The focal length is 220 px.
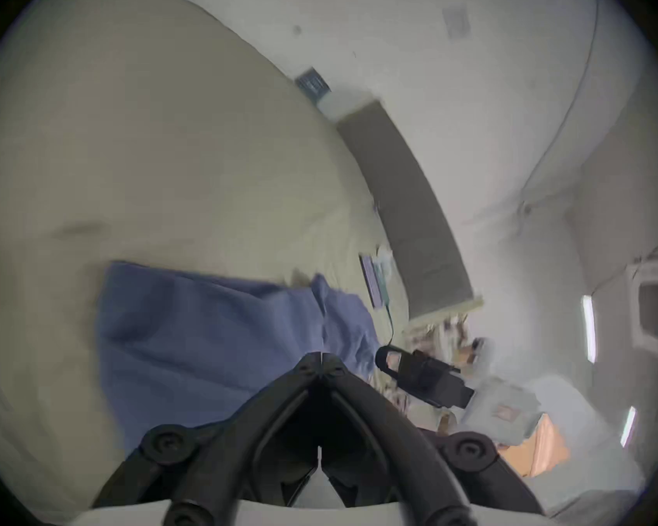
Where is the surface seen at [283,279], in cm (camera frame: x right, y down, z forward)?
(-6.6, 2.4, 31.7)

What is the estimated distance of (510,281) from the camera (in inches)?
141.73

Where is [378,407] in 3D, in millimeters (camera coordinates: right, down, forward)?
(17, 49, 63)

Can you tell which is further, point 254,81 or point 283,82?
point 283,82

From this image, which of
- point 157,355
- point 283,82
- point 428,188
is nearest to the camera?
point 157,355

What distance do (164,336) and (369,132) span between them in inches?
47.65

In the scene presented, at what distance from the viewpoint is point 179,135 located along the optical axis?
0.673 feet

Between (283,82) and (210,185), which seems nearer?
(210,185)

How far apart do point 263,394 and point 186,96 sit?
15.36 inches

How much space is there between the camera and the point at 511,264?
142.80 inches

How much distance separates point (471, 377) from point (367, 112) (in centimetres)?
129.5

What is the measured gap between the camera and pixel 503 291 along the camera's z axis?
11.976ft

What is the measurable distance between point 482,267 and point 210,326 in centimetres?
501.7

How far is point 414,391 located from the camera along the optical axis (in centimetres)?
21.2

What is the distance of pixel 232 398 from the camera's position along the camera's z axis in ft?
0.546

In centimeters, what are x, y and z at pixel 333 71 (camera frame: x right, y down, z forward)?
(2.8, -97.6, 84.0)

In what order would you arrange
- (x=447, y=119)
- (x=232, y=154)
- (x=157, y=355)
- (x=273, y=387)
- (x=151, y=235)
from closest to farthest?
(x=273, y=387) < (x=157, y=355) < (x=151, y=235) < (x=232, y=154) < (x=447, y=119)

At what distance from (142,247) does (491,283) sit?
511.4cm

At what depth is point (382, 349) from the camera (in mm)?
257

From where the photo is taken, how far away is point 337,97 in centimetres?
101.6

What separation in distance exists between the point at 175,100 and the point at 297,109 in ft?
1.835

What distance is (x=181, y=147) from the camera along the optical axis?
0.671 ft

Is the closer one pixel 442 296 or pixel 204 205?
pixel 204 205
